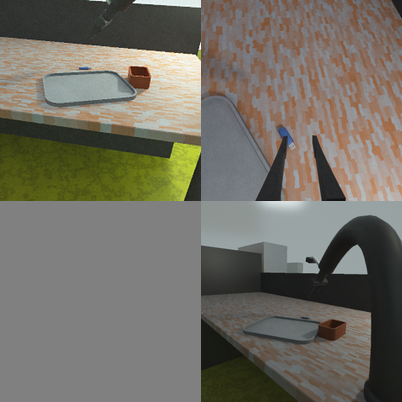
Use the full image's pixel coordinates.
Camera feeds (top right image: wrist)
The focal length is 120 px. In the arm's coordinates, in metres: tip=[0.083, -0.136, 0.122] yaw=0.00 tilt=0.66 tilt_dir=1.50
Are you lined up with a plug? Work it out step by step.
Plug: pixel (290, 140)
Going straight down, the gripper lands at: (297, 140)
Gap right in the picture ~ -0.014 m
Gap up in the picture ~ -0.001 m
Picture right, in the arm's axes = (cos(yaw), sin(yaw)) = (cos(0.00), sin(0.00)) = (1.000, 0.000)
Picture up, in the arm's axes = (-sin(yaw), cos(yaw)) = (0.000, 1.000)
Move = gap right * picture right + gap up * picture up = -0.014 * (1.000, 0.000) + (-0.001) * (0.000, 1.000) = (-0.014, -0.001) m
Goal = tip + move = (0.083, -0.136) + (-0.014, -0.001) = (0.069, -0.137) m
Length of the move = sqrt((-0.014)**2 + (-0.001)**2) = 0.014 m
Lined up (within 0.02 m)? 0.014 < 0.02, so yes
